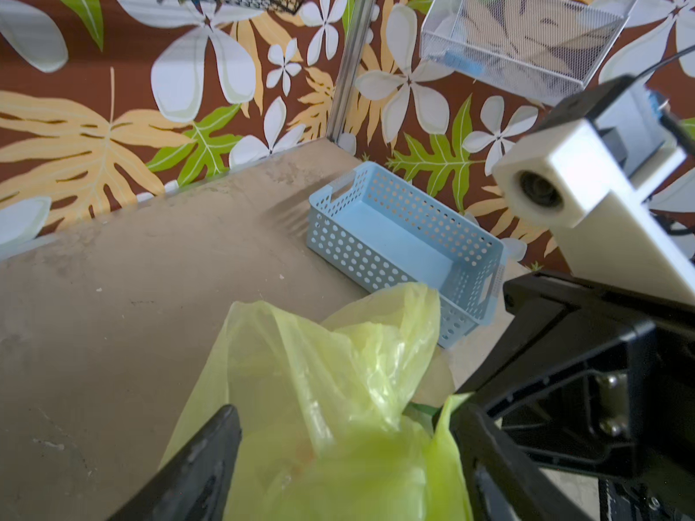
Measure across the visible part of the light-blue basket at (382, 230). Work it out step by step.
True size ≈ 29.9 cm
Edges: (326, 186), (494, 311)
Size in the image = √((494 - 326)² + (311 - 186)²) = 209 px
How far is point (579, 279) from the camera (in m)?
0.150
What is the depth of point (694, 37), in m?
0.421
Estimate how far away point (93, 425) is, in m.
0.260
